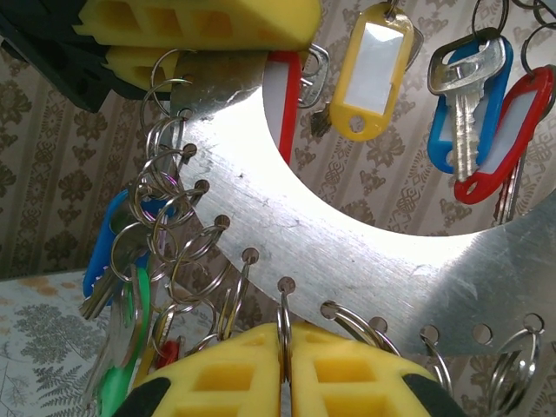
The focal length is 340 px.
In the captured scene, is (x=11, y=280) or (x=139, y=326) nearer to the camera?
(x=139, y=326)

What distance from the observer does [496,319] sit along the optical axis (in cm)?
7.5

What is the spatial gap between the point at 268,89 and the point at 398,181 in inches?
20.70

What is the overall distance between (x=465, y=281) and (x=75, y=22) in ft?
0.379

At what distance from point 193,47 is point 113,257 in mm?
63

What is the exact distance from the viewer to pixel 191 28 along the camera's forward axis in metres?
0.089

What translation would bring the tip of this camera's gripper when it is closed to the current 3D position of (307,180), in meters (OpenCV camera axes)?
(0.052, -0.090, 0.572)

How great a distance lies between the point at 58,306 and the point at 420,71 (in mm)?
721

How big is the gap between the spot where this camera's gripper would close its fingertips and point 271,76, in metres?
0.074

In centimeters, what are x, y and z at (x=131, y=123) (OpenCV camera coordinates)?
(-33.3, -18.9, 75.5)

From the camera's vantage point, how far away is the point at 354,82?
11.9 cm

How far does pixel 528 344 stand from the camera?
74mm

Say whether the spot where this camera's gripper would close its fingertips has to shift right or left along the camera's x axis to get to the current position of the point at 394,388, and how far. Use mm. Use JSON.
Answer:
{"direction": "right", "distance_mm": 19}

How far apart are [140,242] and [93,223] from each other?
0.780 meters

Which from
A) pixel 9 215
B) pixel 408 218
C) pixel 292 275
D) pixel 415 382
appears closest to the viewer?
pixel 415 382

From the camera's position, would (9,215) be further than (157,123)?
Yes

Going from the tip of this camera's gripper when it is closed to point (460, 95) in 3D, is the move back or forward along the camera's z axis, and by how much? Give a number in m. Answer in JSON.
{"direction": "forward", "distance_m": 0.018}

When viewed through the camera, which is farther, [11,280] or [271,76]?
[11,280]

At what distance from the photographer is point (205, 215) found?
3.49 inches

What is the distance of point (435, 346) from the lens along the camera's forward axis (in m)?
0.076

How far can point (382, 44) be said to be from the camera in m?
0.115

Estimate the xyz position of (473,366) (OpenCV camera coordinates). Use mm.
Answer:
(297, 243, 517)

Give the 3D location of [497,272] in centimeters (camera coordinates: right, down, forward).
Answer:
(5.0, 1.5, 7.7)

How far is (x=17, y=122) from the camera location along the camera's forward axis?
578 millimetres

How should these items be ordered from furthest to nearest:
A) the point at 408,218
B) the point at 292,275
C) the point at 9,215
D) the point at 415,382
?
the point at 9,215, the point at 408,218, the point at 292,275, the point at 415,382

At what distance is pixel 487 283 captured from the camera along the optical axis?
0.253 feet

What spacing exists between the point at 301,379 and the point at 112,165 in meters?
0.799
